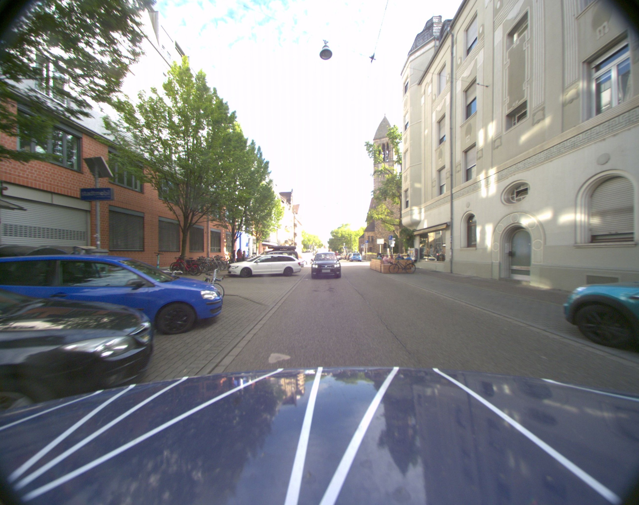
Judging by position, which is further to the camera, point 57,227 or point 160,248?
point 160,248

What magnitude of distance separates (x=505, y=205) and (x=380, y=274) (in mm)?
8338

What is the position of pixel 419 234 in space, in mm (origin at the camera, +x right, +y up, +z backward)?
(8592, 1748, -19580)

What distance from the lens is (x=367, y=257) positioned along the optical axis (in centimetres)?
4372

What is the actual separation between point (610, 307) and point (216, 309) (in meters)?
6.54

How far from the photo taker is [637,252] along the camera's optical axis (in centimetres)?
584

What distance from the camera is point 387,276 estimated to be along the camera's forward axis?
15.1 m

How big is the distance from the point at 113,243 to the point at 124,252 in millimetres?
737

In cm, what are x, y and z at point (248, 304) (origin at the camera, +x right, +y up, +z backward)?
(-232, -160, -721)

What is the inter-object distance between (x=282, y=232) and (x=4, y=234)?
176ft

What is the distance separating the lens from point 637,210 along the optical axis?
5.87 metres

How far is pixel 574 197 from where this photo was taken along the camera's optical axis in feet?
24.2

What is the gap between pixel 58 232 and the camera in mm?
11394

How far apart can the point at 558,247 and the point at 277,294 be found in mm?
10385

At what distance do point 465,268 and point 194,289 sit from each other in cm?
1371

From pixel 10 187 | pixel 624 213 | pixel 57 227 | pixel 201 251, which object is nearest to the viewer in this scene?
pixel 624 213

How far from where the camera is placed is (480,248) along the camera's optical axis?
11.9 m

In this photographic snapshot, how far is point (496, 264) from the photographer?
1072 centimetres

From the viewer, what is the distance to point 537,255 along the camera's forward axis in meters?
8.64

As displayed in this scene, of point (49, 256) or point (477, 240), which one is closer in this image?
point (49, 256)

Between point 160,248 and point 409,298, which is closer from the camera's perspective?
point 409,298

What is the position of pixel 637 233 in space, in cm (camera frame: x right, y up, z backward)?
(831, 56, -589)

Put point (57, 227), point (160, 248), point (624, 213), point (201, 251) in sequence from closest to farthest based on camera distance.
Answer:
point (624, 213), point (57, 227), point (160, 248), point (201, 251)
